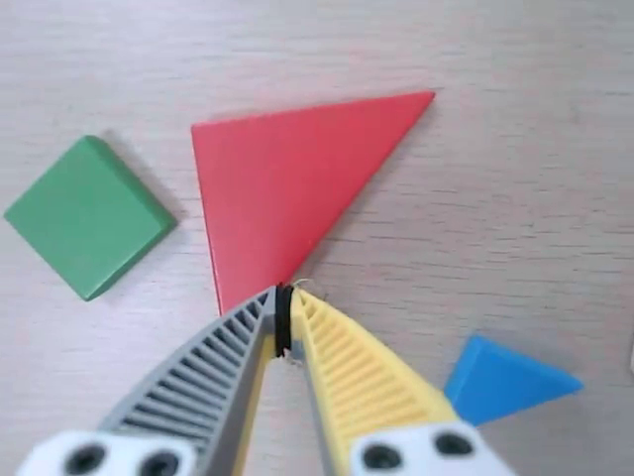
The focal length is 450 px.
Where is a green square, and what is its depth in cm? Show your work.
Location: (87, 216)
Endpoints: (46, 170), (134, 264)
Apparent size = sqrt((134 - 46)**2 + (264 - 170)**2) = 129 px
Real size ~ 3.6 cm
Distance = focal length * real size / apparent size = 450 * 3.6 / 129 = 12.6 cm
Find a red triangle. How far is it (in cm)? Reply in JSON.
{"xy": [287, 183], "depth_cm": 13.2}
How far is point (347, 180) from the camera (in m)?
0.130
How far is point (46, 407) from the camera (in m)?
0.150
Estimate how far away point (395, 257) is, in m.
0.138
